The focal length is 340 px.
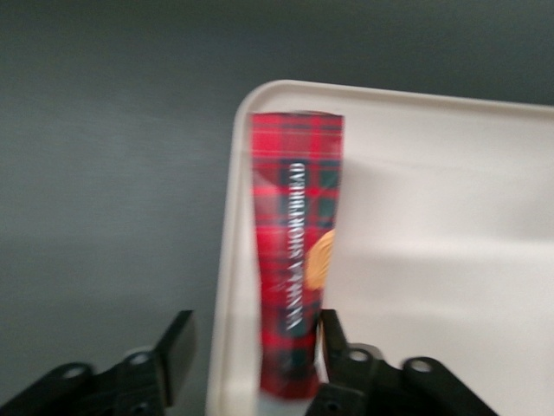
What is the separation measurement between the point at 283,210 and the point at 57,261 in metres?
0.199

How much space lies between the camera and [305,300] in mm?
141

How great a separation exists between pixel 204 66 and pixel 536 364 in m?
0.330

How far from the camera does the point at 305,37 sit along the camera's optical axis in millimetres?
251

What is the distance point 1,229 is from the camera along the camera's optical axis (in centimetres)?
24.5

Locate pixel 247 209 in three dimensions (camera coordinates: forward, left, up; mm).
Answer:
(250, 24, 2)

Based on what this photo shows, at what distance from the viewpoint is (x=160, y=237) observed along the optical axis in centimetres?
24.7

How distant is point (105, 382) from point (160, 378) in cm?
2.0

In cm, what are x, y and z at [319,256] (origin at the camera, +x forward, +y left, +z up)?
(14.2, -1.7, -1.9)

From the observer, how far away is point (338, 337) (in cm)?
12.7

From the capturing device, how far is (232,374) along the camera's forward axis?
0.801 ft

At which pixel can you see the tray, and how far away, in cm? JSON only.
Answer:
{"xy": [451, 243], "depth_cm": 24.8}

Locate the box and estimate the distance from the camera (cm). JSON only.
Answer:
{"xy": [294, 251], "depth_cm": 13.9}

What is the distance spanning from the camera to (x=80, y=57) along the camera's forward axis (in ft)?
0.814

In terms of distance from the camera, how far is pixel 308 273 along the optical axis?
14.1 cm
